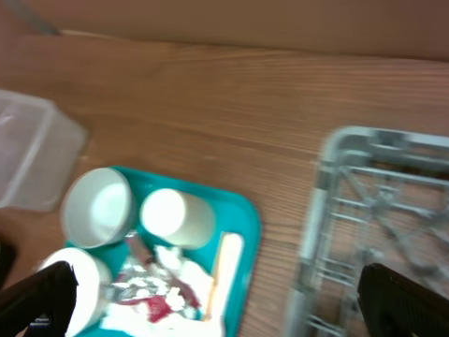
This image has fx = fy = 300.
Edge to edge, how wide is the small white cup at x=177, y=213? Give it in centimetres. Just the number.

6.2

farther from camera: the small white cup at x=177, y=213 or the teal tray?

teal tray

